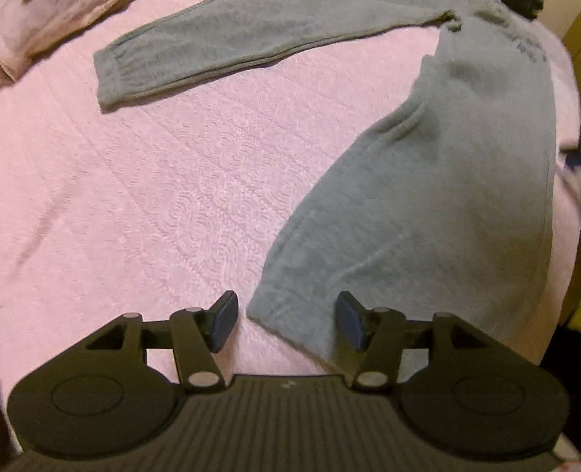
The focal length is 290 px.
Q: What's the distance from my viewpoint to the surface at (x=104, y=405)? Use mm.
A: about 48mm
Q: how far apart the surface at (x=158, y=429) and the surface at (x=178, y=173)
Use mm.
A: about 189mm
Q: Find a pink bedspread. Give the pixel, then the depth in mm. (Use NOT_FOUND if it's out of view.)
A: (x=162, y=199), 196mm
